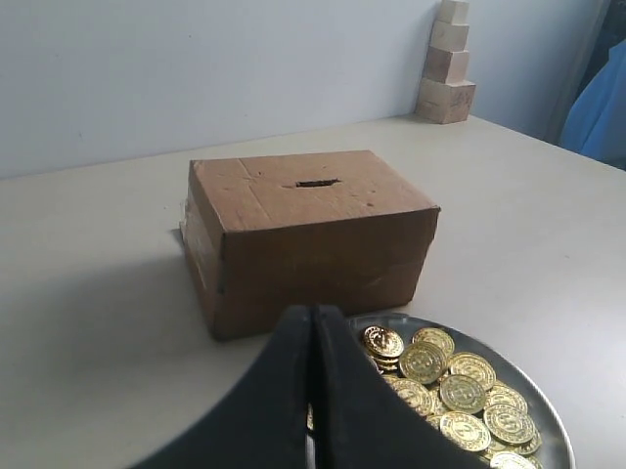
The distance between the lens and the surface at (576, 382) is 396 millimetres.
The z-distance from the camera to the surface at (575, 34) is 1262 millimetres.
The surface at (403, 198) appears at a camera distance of 419 millimetres.
